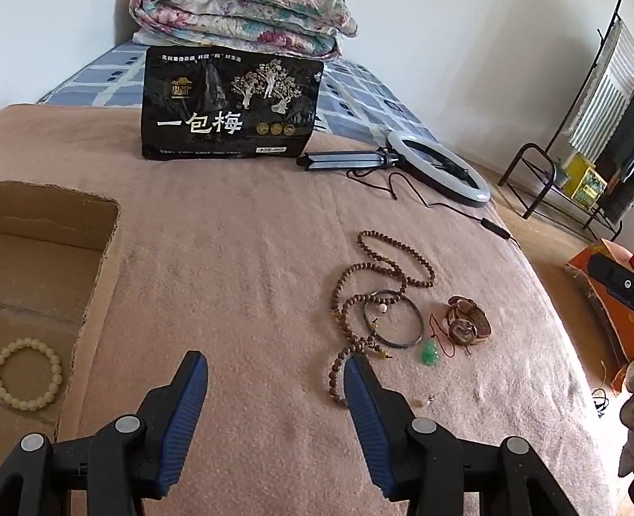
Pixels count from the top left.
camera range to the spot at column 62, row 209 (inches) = 9
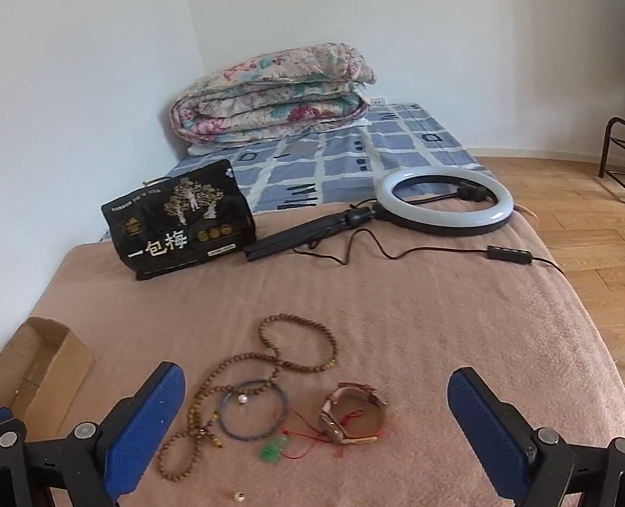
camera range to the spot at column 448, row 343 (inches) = 12
